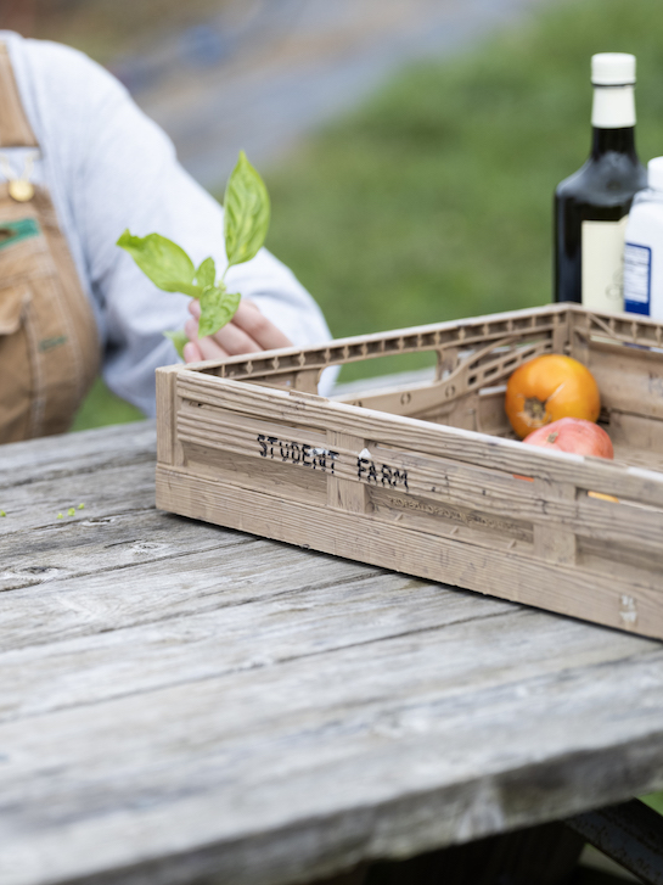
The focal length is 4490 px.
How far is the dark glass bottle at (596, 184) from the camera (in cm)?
312.2
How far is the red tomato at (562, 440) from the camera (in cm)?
293.4
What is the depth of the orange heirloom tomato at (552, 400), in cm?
303.4
